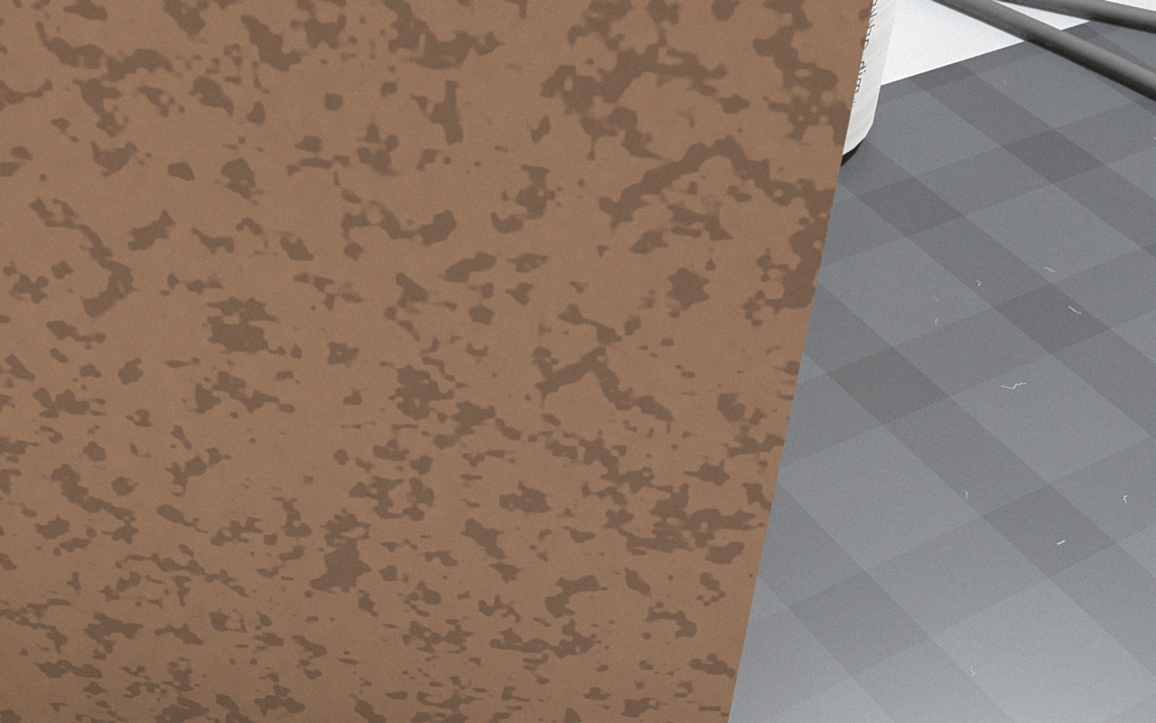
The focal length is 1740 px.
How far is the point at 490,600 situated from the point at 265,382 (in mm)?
42

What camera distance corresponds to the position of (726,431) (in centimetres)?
19.6

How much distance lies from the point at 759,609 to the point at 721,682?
14.6cm

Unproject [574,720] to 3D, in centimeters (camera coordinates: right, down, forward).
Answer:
(0.0, 4.8, 23.1)

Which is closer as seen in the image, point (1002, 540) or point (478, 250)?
point (478, 250)

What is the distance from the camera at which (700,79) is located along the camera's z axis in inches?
6.59

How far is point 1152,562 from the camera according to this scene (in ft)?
1.270

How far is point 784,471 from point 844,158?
0.135m

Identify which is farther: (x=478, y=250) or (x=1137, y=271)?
(x=1137, y=271)

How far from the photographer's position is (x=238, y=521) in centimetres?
21.1

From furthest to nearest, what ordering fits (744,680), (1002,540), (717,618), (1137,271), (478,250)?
(1137,271), (1002,540), (744,680), (717,618), (478,250)

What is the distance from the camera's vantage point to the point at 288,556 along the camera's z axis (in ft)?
0.704

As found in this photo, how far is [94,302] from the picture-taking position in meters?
0.191

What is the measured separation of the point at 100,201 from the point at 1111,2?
465 mm

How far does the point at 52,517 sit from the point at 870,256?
0.296m

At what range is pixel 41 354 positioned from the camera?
0.643ft

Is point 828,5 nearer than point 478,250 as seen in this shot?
Yes

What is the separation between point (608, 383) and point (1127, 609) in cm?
22.2

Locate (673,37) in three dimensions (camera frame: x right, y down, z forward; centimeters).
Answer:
(0.9, -3.1, 16.5)

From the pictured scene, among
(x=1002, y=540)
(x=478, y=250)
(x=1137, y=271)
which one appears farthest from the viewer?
(x=1137, y=271)

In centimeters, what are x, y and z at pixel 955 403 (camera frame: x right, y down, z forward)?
(9.2, 1.0, 42.4)

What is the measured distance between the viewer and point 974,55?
555mm

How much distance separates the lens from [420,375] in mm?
194
